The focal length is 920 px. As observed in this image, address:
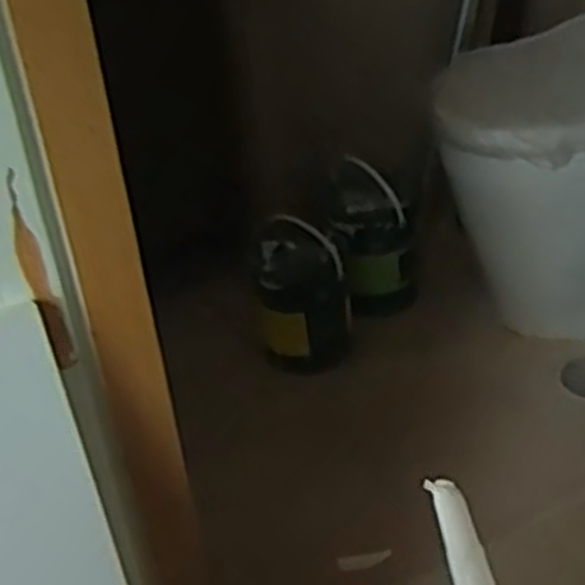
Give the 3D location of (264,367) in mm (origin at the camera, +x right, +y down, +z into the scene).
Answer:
(-49, 134, 1630)

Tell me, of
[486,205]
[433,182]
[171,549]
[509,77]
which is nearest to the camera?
[171,549]

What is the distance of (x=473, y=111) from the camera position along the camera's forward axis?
1595 millimetres

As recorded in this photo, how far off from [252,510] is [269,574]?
115mm

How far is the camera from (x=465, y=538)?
8.09 inches

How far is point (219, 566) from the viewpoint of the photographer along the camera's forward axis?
1494mm

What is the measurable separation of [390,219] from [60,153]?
114.0cm

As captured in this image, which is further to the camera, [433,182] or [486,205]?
[433,182]

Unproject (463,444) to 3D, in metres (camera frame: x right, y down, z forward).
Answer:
(0.283, 0.251, 1.512)

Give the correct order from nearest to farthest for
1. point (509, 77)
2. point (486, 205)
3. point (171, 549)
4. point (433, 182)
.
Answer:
point (171, 549), point (486, 205), point (509, 77), point (433, 182)

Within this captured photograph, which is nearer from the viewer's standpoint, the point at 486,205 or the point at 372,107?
the point at 486,205

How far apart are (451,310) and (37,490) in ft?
3.667

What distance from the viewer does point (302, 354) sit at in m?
1.574

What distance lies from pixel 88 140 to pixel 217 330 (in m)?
1.131

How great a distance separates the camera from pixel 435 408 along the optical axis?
61.66 inches

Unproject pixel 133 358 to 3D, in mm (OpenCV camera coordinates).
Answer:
(-112, 47, 650)

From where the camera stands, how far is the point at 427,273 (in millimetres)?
1757

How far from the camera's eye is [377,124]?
1.739 metres

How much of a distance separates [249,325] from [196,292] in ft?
0.449

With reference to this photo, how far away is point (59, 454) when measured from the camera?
689 millimetres

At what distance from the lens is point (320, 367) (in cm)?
162.2

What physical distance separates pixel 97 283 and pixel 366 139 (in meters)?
1.196
